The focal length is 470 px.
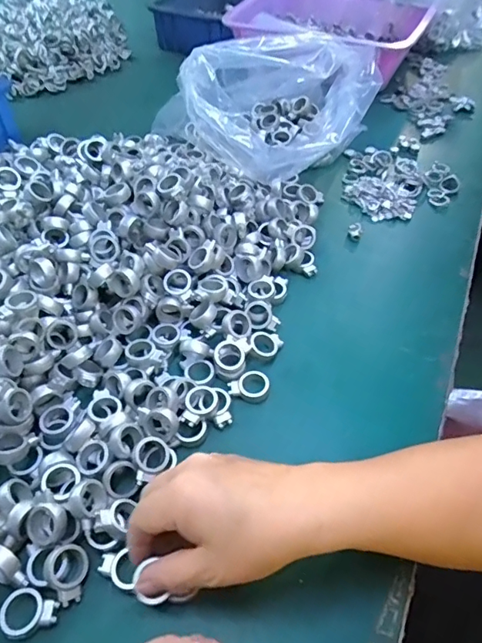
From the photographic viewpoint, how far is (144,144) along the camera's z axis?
56.1cm

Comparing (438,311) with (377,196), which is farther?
(377,196)

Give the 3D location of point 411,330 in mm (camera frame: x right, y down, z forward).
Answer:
(157, 8, 431)

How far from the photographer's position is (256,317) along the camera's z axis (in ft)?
1.451

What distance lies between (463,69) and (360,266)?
1.534ft

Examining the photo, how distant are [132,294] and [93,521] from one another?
0.633ft

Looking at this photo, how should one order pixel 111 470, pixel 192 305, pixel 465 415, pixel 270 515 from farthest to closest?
pixel 465 415 > pixel 192 305 > pixel 111 470 > pixel 270 515

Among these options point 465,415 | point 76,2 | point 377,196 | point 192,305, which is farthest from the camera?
point 76,2

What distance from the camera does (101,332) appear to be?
16.71 inches

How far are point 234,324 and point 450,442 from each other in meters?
0.206

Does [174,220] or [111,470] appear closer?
[111,470]

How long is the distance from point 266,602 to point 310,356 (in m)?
0.199

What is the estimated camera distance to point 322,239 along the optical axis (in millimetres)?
511

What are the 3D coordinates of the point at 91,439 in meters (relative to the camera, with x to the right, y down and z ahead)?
(-0.113, 0.089, 0.352)

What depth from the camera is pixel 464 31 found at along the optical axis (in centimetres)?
77.4

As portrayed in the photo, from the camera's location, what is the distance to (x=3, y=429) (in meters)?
0.348

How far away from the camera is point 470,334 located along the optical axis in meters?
1.285

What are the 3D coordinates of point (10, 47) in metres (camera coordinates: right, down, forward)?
(-0.371, -0.441, 0.754)

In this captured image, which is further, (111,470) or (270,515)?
(111,470)

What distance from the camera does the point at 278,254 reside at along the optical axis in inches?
18.93

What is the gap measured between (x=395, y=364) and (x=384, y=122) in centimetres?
41.3

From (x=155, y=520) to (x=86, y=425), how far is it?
11.4 cm

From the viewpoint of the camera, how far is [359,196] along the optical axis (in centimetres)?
55.7
